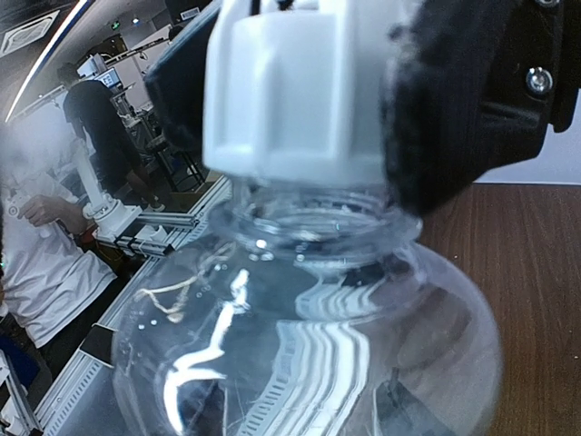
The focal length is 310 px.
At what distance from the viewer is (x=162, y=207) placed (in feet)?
8.622

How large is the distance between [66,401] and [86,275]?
439mm

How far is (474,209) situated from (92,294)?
0.995 m

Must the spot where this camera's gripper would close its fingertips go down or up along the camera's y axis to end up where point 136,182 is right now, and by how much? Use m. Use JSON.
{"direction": "up", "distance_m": 0.372}

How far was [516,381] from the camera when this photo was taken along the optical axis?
26.2 centimetres

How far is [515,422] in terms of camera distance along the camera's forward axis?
0.226 meters

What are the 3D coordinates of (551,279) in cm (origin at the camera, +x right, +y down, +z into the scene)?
(37.4, 9.2, 33.5)

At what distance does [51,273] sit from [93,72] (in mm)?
2848

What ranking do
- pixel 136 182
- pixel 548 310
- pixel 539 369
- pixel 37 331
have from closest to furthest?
pixel 539 369
pixel 548 310
pixel 37 331
pixel 136 182

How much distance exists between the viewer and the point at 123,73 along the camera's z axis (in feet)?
9.190

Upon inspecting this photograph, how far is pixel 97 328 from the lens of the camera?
556 mm

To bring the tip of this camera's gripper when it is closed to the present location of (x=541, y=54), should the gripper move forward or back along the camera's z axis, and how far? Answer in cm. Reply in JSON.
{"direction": "back", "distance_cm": 4.0}

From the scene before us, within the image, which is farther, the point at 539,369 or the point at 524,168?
the point at 524,168

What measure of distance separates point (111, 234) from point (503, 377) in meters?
0.971

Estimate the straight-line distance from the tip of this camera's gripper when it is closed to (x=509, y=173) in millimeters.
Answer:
637

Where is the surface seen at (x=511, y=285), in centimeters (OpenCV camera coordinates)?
(31.1, 10.0, 36.1)

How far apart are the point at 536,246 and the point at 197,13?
0.866 m

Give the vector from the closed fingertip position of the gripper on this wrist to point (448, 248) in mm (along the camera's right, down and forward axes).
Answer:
(246, -3, 365)

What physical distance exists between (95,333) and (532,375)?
2.552 feet

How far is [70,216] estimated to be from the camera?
817mm

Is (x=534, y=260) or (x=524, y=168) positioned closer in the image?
(x=534, y=260)

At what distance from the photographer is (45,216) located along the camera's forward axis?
726 mm

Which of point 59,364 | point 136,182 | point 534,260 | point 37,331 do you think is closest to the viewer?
point 534,260

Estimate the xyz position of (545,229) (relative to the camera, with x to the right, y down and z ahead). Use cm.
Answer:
(42.3, 2.2, 40.2)

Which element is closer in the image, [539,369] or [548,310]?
[539,369]

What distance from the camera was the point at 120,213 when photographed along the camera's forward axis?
84.4 centimetres

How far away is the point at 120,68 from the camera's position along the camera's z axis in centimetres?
274.9
